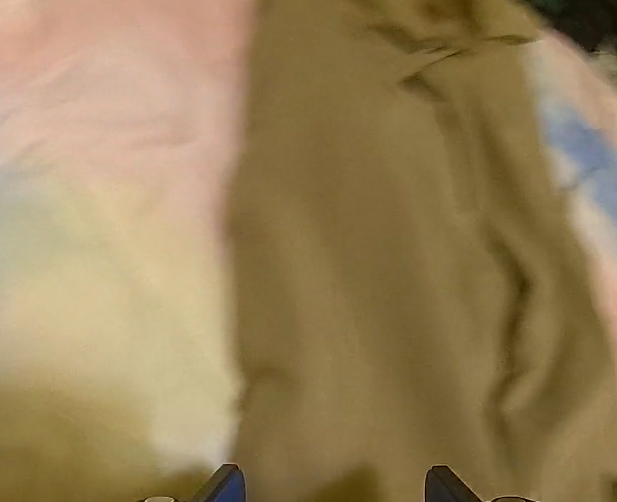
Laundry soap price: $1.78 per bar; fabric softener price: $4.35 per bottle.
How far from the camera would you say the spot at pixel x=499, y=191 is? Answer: 0.332 meters.
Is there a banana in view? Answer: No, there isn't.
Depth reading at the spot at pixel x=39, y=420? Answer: 0.156 meters.
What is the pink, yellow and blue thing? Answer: A pastel-coloured cloth
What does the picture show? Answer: A piece of olive-brown fabric, probably a garment, lies on a pastel multicoloured cloth, with the blue-tipped gripper at the bottom edge.
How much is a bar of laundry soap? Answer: A bar of laundry soap costs $1.78.
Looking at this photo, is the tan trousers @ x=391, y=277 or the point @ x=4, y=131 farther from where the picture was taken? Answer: The tan trousers.
